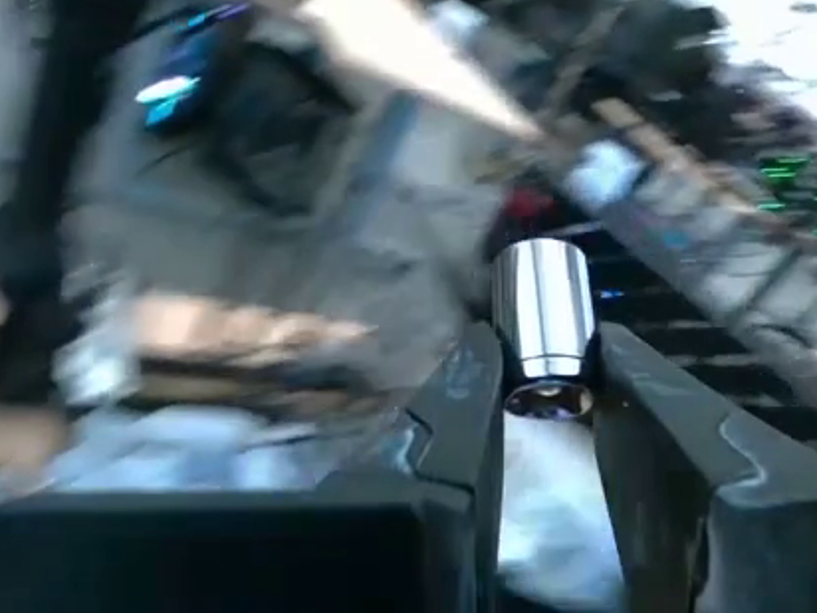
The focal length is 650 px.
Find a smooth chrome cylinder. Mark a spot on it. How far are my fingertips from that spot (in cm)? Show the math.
Where the fingertips would meet: pixel (532, 363), depth ≈ 10.9 cm
Smooth chrome cylinder: pixel (542, 298), depth ≈ 10.4 cm
Forward = object depth − fingertip depth = 10.4 − 10.9 = -0.5 cm
Right of the fingertips ≈ 0.1 cm
Down from the fingertips ≈ -1.1 cm
Straight-line distance = √(forward² + right² + down²) = √((-0.5)² + 0.1² + (-1.1)²) = 1.2 cm
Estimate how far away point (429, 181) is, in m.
3.346
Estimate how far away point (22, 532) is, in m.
0.035
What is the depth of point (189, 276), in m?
2.003
